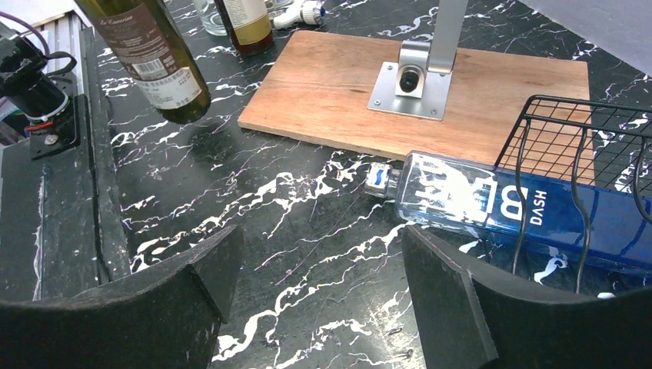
Annotating this image, I draw a line starting at the gripper and ending at the bottle @ (134, 24). Does it head right or left?
Left.

Looking from the camera, where would a wedge on the silver cap @ (377, 181) stop it from drifting sideways into the bottle @ (134, 24), left or right?
Left.

If a vertical line through the gripper splits the frame and I delete the piece holding the silver cap @ (377, 181), is it the right or left piece that gets deleted?
Right.

